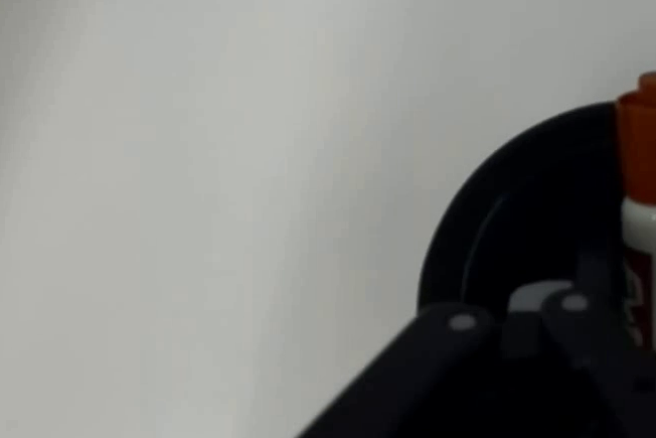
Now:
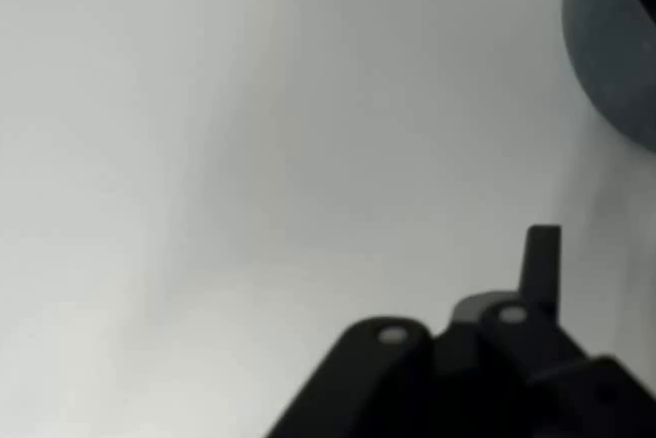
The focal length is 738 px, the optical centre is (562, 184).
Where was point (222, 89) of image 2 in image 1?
out of view
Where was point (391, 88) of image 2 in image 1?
out of view
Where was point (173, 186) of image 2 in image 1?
out of view
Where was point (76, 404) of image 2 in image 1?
out of view
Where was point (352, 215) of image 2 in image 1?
out of view
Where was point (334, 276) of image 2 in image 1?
out of view
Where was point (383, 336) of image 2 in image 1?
on the gripper
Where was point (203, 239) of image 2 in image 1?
out of view
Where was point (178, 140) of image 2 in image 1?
out of view
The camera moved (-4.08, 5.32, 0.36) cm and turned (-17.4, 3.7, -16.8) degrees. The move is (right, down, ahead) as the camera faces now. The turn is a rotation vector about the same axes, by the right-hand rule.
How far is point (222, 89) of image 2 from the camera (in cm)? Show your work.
In image 1: out of view, so can't triangulate
Estimated depth ≈ 21.6 cm
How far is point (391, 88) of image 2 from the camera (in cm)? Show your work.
In image 1: out of view, so can't triangulate
Estimated depth ≈ 22.4 cm
